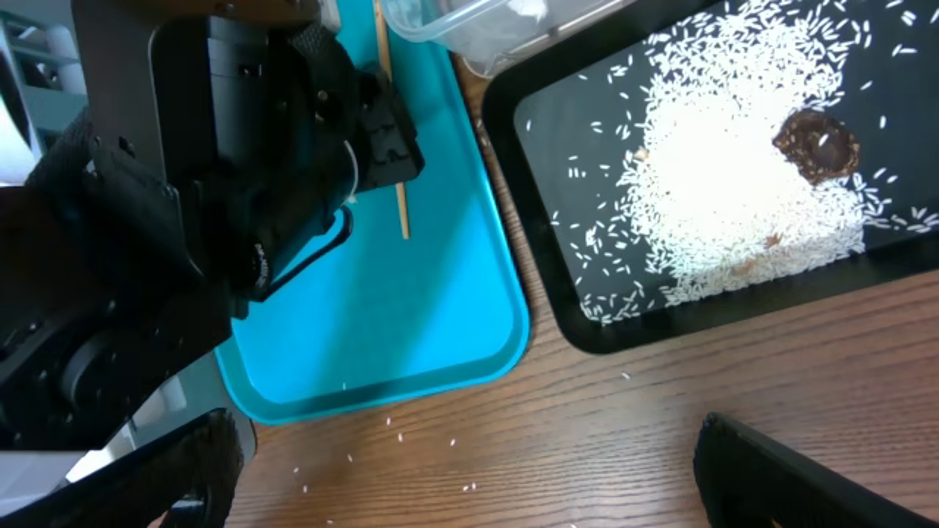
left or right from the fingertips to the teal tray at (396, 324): Left
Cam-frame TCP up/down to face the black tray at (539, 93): Up
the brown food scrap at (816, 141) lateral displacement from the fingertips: Right 19 cm
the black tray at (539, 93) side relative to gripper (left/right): Right
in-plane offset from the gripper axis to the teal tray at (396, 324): Left 6 cm, down 14 cm
